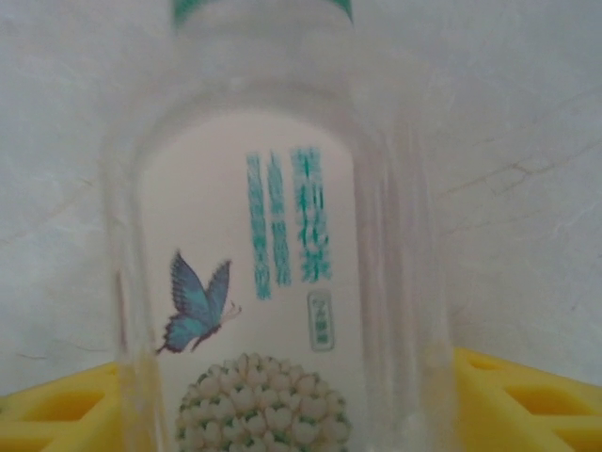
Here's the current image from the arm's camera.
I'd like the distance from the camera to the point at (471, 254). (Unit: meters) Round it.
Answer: I'd say 0.10m.
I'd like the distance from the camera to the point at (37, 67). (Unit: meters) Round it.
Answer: I'd say 0.12m.
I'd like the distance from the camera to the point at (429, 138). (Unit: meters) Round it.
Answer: I'd say 0.11m.
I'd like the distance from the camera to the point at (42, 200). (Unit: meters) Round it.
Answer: I'd say 0.12m.
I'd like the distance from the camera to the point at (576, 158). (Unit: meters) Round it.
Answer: I'd say 0.10m.
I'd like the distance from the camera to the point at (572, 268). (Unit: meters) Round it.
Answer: I'd say 0.10m.
